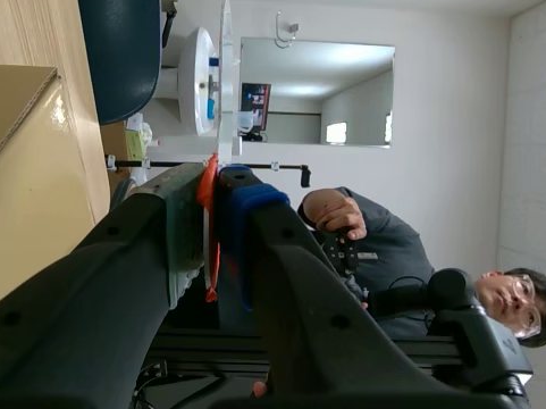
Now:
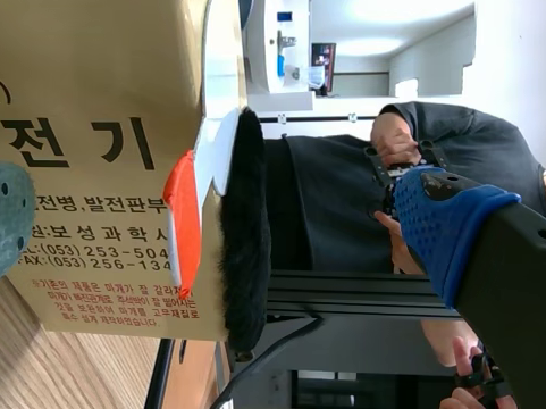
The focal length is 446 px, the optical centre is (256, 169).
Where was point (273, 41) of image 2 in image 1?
[203, 85]
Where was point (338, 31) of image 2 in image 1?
[271, 75]
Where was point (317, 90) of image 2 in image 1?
[245, 134]
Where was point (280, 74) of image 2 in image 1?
[210, 117]
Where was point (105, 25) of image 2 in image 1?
out of view
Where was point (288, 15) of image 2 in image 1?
[220, 61]
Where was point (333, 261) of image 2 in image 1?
[239, 319]
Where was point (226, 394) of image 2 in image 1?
out of view
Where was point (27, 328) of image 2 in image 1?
out of view
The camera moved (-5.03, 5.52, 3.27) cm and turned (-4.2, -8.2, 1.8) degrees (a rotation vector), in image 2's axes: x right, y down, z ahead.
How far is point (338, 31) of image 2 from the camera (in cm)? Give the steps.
Same point in image 1: (271, 75)
Lens distortion: small
With the camera's turn undone = (271, 75) rotated by (4.2, 8.2, -1.8) degrees = (333, 37)
Parallax in y = 37 - 31 = 6 px, too small to triangulate
Depth ≈ 271.6 cm
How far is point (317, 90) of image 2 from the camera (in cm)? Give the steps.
Same point in image 1: (245, 134)
Lens distortion: small
With the camera's turn undone = (245, 134) rotated by (4.2, 8.2, -1.8) degrees = (308, 100)
Parallax in y = 100 - 90 = 10 px
Pixels from centre = 100 - 169 = -69 px
Depth = (focal length * move down - pixels from centre * move ahead) / parallax = (446 * 5.52 - (-69) * 3.27) / 10 = (2461.92 - (-225.63)) / 10 = 2687.55 / 10 = 268.8 cm
